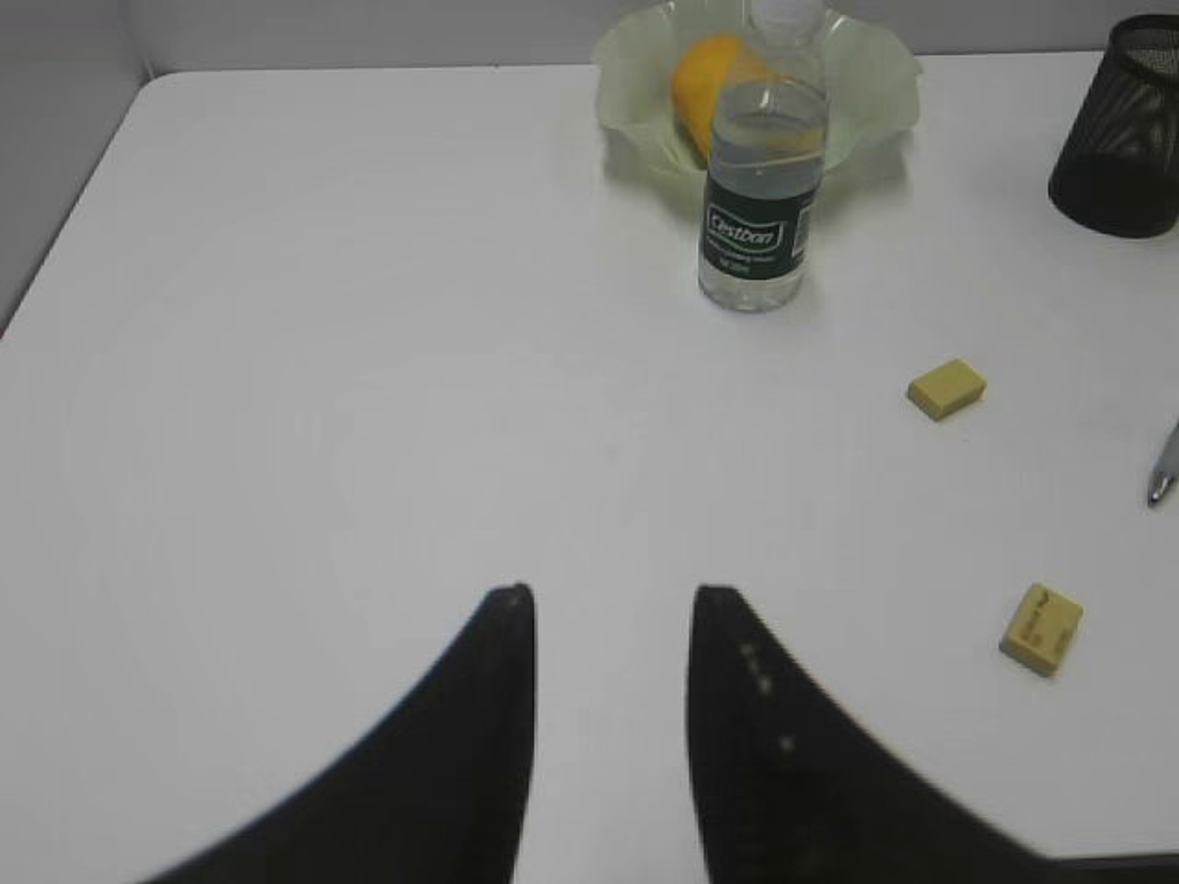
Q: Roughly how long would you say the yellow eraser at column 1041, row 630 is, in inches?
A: 1.3 inches.
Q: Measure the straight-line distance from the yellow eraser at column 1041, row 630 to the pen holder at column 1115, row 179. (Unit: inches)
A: 11.8 inches.
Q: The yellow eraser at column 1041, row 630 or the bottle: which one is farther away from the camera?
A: The bottle.
